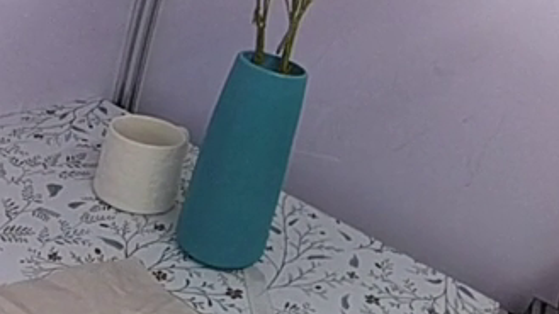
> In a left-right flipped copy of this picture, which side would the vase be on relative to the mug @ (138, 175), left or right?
left
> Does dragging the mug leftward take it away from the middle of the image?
yes
